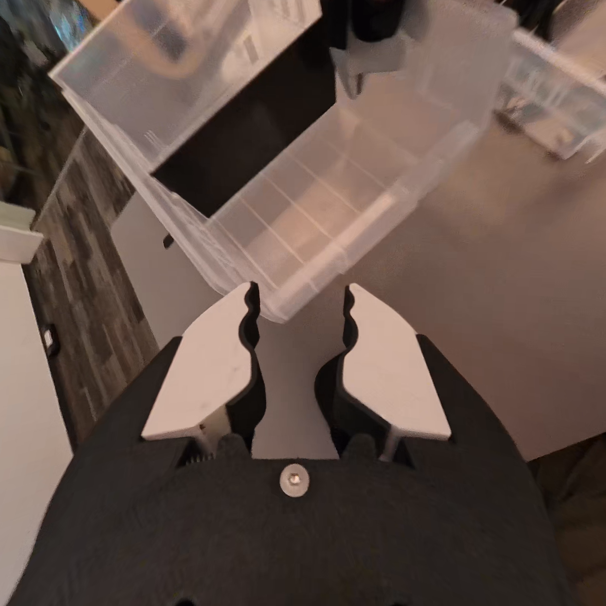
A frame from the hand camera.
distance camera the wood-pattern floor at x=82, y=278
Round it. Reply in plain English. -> The wood-pattern floor at x=82, y=278 sits 212 centimetres from the camera.
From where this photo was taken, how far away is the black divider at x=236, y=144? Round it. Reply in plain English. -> In camera coordinates, the black divider at x=236, y=144 has a depth of 22 centimetres.
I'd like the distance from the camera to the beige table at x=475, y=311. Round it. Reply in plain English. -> The z-distance from the camera to the beige table at x=475, y=311 is 29 centimetres.
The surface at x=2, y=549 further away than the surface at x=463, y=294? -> Yes
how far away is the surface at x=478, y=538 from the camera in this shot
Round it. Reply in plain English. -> From the look of it, the surface at x=478, y=538 is 4 centimetres from the camera.
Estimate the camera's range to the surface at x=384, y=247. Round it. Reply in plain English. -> The surface at x=384, y=247 lies at roughly 34 centimetres from the camera.
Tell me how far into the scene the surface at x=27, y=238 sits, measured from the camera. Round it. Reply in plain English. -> The photo places the surface at x=27, y=238 at a depth of 241 centimetres.
